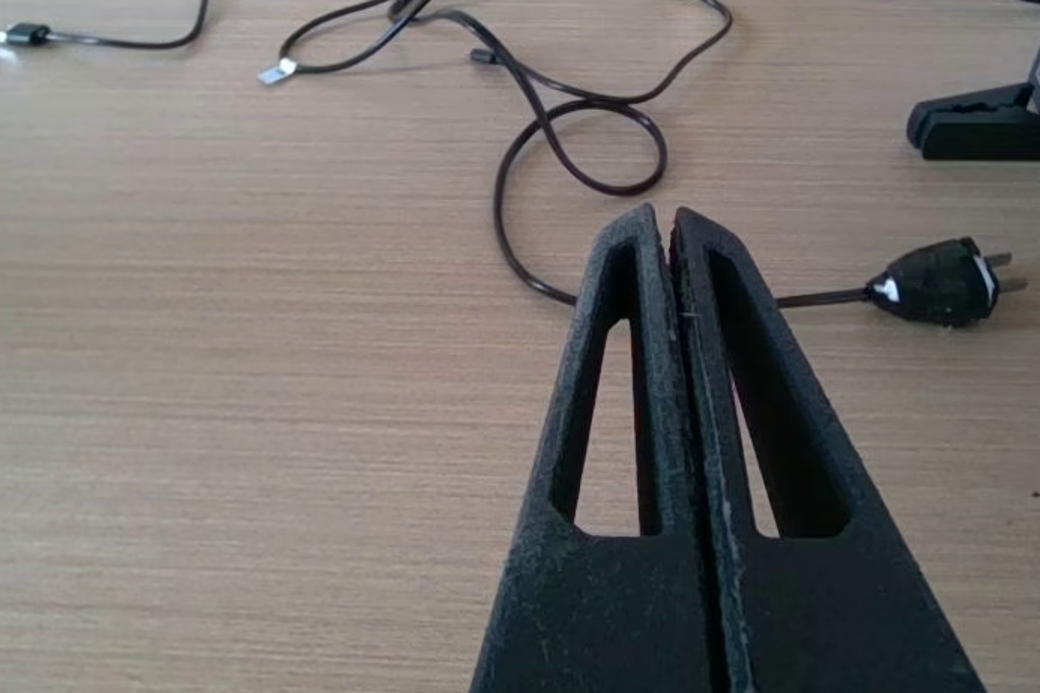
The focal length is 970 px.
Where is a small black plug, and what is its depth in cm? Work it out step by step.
Location: (937, 287)
Edge pixels: (880, 307), (997, 268)
Apparent span = √((997 - 880)² + (307 - 268)²) = 123 px
Physical span ≈ 4.3 cm
Distance = focal length · physical span / apparent span = 970 · 4.3 / 123 = 33.9 cm
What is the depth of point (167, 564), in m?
0.289
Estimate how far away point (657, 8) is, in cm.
48.9
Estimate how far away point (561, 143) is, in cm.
41.9
